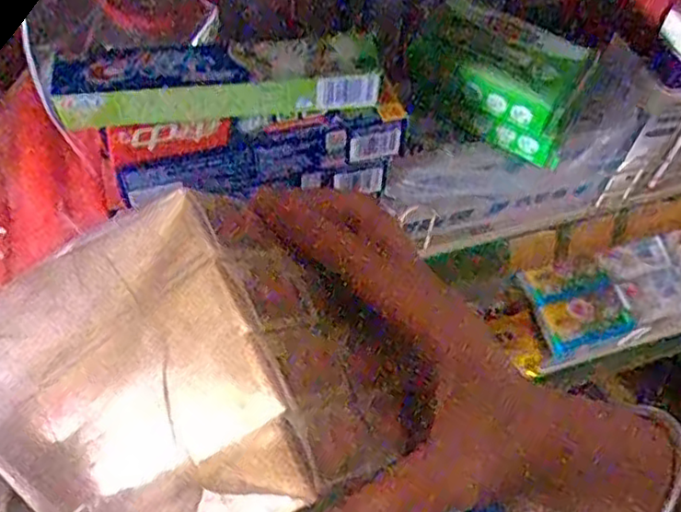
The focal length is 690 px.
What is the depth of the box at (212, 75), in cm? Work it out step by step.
Opposite edges: (49, 93), (381, 70)
True span ≈ 20.9 cm
Span in the image = √((381 - 49)² + (93 - 70)²) = 333 px
Distance from the camera = focal length · true span / span in the image = 690 · 20.9 / 333 = 43.3 cm
